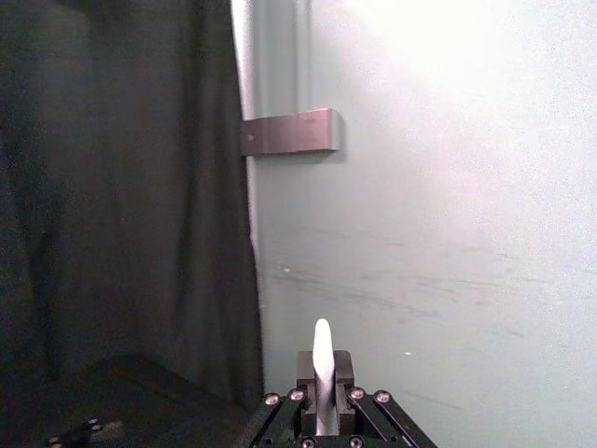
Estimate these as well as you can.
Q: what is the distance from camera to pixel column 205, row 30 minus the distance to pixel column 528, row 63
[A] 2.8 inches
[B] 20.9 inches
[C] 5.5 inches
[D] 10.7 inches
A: D
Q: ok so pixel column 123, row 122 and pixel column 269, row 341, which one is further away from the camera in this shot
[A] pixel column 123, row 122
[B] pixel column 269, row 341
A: B
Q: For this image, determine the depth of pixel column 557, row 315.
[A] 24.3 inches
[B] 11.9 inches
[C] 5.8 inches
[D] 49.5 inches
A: A
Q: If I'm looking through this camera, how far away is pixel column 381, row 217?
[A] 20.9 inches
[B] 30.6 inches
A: B
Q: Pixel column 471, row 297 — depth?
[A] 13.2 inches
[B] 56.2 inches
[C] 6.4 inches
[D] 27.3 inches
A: D
